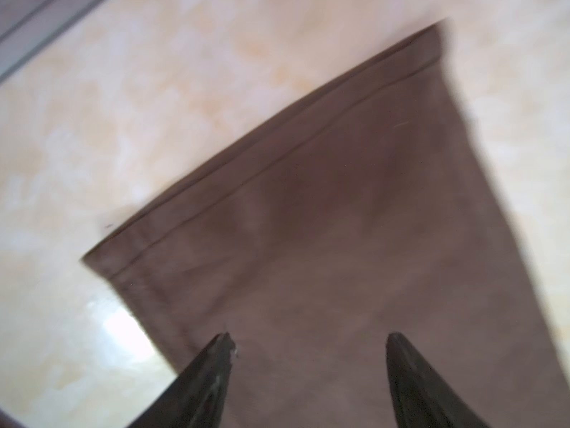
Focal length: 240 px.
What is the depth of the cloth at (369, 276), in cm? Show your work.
True size ≈ 22.4 cm
Edges: (163, 353), (507, 226)
Size in the image = √((507 - 163)² + (353 - 226)²) = 367 px
Depth = focal length · true size / size in the image = 240 · 22.4 / 367 = 14.6 cm
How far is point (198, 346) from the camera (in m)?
0.130
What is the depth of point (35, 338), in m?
0.116
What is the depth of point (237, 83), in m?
0.126
